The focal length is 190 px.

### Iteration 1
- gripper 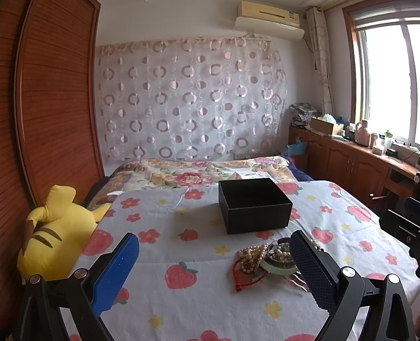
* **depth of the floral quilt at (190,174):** 1.33 m

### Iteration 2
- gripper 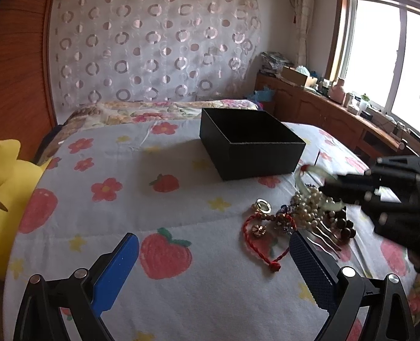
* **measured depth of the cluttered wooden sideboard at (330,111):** 1.25 m
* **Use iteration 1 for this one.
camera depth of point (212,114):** 2.13 m
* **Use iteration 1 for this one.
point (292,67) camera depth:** 2.01 m
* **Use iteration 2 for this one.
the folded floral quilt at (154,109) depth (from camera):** 1.20 m
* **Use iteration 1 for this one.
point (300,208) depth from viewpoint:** 0.41 m
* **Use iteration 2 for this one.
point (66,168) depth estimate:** 0.23 m
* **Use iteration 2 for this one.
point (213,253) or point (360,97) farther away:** Point (360,97)
